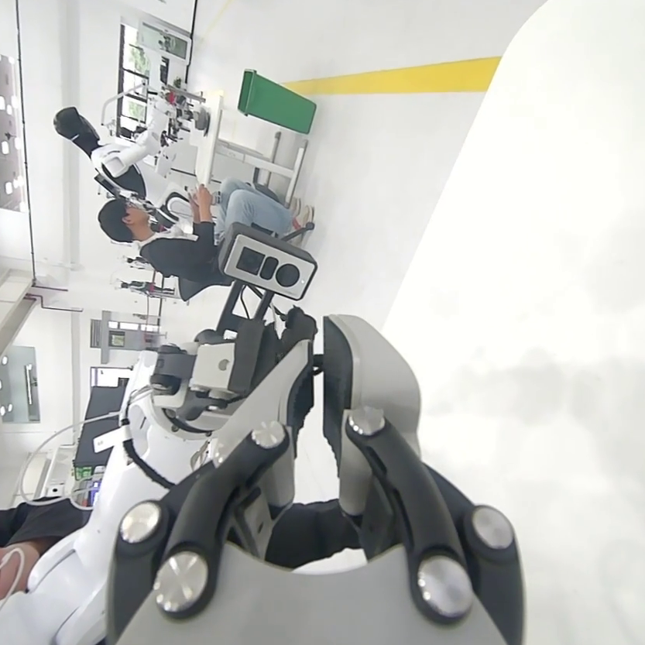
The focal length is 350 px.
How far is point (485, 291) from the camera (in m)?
0.327
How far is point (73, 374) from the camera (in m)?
5.680
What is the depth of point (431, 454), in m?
0.366
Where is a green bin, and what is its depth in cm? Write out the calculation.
Position in the image: (264, 99)
Edge pixels: (240, 89), (314, 114)
Apparent size = √((314 − 240)² + (114 − 89)²) = 78 px
Actual size ≈ 49.1 cm
Depth = focal length × actual size ÷ apparent size = 350 × 49.1 ÷ 78 = 220.3 cm
